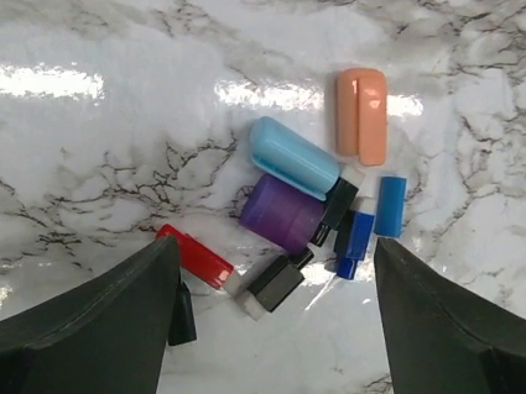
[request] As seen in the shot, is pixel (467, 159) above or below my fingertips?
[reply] Pixel (467, 159) appears above the fingertips in the shot.
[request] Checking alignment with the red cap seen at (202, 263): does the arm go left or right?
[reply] Left.
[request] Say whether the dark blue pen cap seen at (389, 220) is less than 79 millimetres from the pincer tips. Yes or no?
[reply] no
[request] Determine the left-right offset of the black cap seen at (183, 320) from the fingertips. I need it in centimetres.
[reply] Something like 4.1 centimetres left.
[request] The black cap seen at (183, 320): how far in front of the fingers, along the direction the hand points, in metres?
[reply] Still 0.005 metres.
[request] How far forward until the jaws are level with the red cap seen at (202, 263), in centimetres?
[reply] Roughly 2.4 centimetres ahead of the tips.
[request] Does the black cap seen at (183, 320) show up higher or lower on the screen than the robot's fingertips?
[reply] In the shot, the black cap seen at (183, 320) appears lower than the robot's fingertips.
